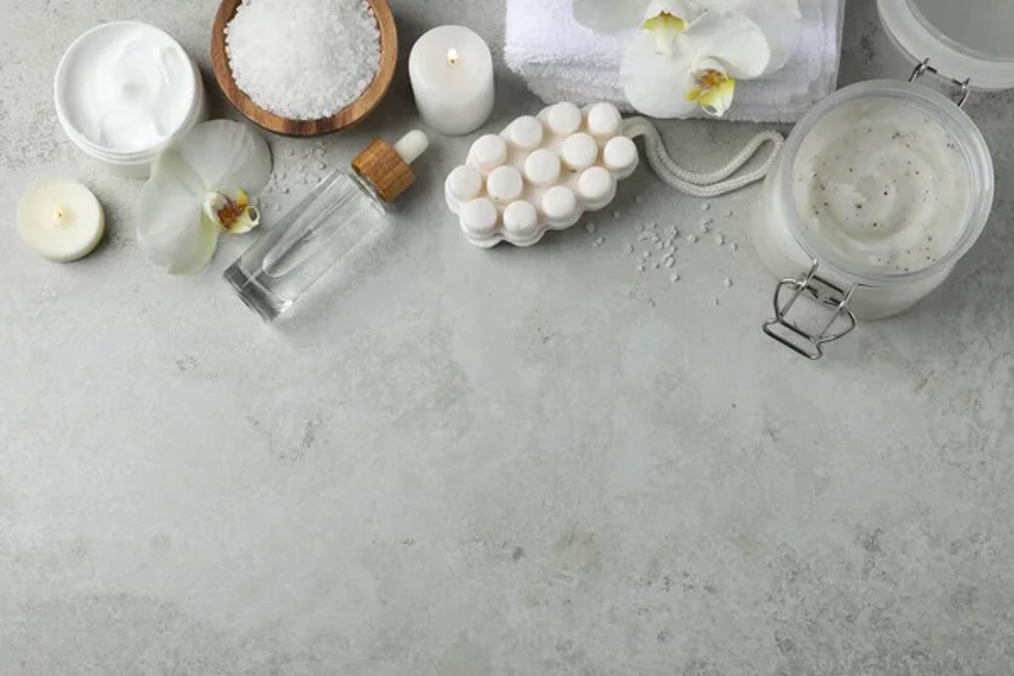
| pixel <21, 257> depth (meters) | 0.821 |
| the open jar of cream located at <127, 95> range from camera (meters) | 0.795 |
| the body scrub in jar located at <876, 198> / the dropper bottle cap located at <391, 164> distance (meters) | 0.206 |
| the metal clasp on jar located at <823, 301> distance from lens (meters) | 0.794 |
| the body scrub in jar located at <876, 198> distance from viewpoint (meters) | 0.766 |
| distance from camera to the lit candle located at <452, 80> (meters) | 0.788 |
| the dropper bottle cap located at <391, 164> depth (from camera) (meters) | 0.789 |
| pixel <397, 468> depth value (meters) | 0.812 |
